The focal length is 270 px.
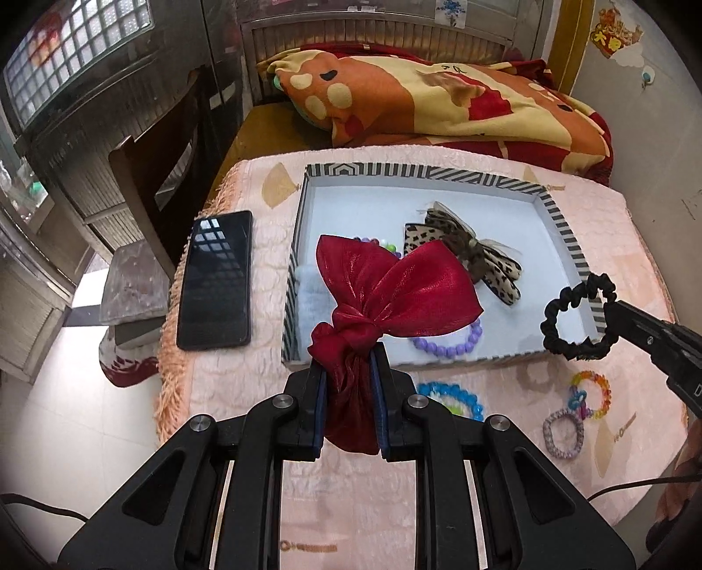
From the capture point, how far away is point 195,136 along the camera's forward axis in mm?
463

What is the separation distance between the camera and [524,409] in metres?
0.192

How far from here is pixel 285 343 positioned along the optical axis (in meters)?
0.190

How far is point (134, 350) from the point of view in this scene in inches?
23.18

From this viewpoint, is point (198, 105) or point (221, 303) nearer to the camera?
point (221, 303)

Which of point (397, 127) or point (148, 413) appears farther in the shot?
point (148, 413)

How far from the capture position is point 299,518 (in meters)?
0.153

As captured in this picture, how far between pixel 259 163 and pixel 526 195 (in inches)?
14.77

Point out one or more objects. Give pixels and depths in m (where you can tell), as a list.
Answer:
- blue bead bracelet [452,397]
- folded orange blanket [439,101]: 0.287 m
- spiral hair tie [564,434]
- red satin bow scrunchie [386,285]: 0.122 m
- striped tray [566,228]: 0.259 m
- rainbow bracelet [592,393]

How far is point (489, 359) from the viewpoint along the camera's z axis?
0.606ft

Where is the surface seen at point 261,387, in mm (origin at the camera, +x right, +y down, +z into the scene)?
(-72, 83, 205)

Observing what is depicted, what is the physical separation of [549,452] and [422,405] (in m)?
0.226

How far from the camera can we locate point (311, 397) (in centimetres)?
8.2

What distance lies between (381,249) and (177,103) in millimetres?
417

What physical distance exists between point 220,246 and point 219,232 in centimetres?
2.1

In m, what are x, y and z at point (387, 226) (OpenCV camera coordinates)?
(0.043, -0.066, 0.288)

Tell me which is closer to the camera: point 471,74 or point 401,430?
point 401,430

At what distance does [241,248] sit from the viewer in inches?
10.51
